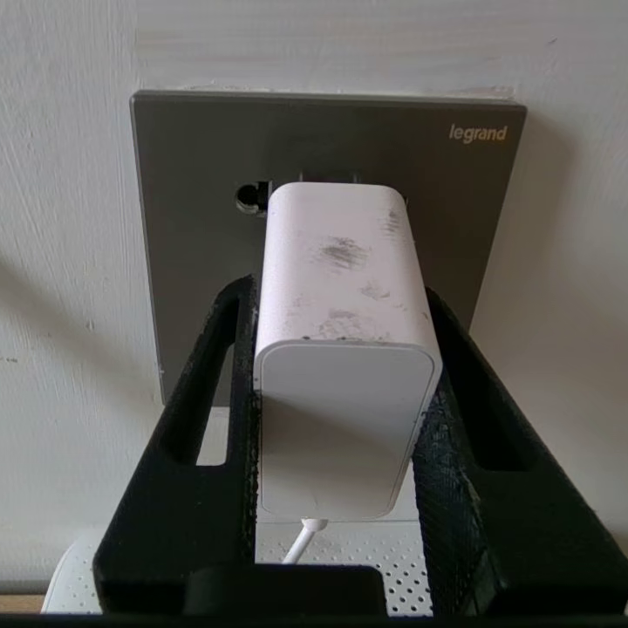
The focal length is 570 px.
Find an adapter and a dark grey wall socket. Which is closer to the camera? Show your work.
Adapter: at (344, 348), depth: about 9.1 cm
Dark grey wall socket: at (190, 219), depth: about 13.6 cm
Comparison: 9.1 < 13.6
Answer: adapter
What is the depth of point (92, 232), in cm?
14.7
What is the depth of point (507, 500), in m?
0.074
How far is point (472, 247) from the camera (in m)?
0.144
